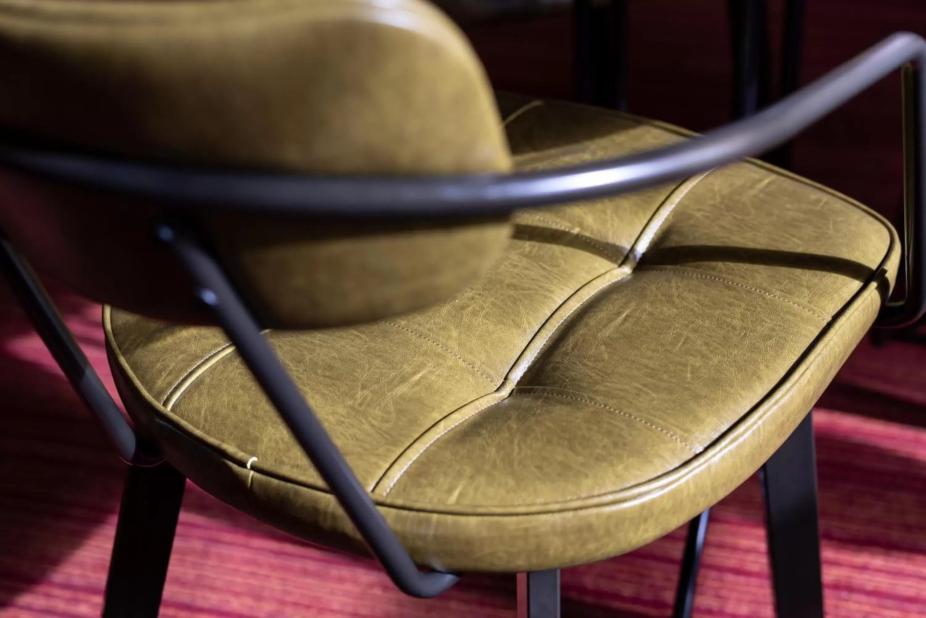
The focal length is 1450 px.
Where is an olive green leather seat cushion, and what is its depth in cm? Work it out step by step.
Position in the image: (548, 364)
Edges: (181, 470), (893, 264)
Apparent size = sqrt((893 - 181)^2 + (470 - 264)^2) = 741 px
Actual size: about 46.0 cm
Depth = focal length * actual size / apparent size = 1450 * 46.0 / 741 = 90.0 cm
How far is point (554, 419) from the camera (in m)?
0.86
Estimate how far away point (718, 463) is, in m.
0.84
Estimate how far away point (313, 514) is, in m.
0.82
